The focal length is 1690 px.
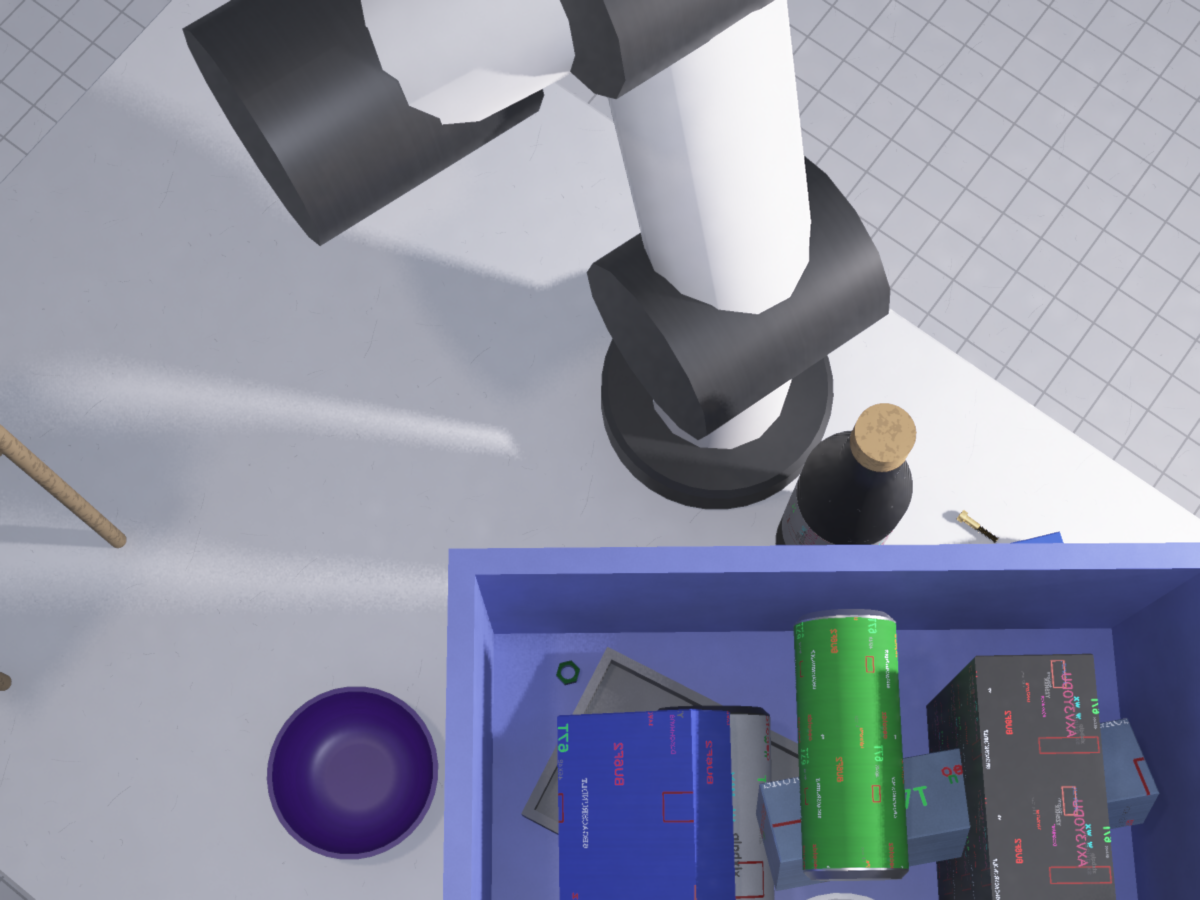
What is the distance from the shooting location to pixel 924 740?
100.3 centimetres

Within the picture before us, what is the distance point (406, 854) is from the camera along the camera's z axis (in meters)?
0.987

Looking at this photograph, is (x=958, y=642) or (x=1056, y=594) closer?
(x=1056, y=594)

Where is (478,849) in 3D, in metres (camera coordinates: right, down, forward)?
(-0.062, 0.205, 0.870)

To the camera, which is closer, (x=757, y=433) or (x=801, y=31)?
(x=757, y=433)

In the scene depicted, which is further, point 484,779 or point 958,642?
point 958,642

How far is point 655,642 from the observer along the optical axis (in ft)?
3.345

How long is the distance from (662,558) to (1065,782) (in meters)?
0.225

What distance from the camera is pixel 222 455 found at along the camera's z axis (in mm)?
1055

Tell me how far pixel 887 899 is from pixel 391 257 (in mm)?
501

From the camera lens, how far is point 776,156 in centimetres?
75.8

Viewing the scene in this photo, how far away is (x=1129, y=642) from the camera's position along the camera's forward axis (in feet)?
3.244

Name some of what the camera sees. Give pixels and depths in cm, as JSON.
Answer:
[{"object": "bowl", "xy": [352, 772], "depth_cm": 99.6}, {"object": "bottle", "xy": [853, 483], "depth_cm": 86.1}]

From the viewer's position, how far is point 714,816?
2.875ft

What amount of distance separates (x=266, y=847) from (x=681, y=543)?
0.305 metres

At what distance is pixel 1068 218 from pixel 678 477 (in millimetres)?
1068

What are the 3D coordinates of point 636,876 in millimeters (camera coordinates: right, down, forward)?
(19, 220, 874)

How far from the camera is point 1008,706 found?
835 mm
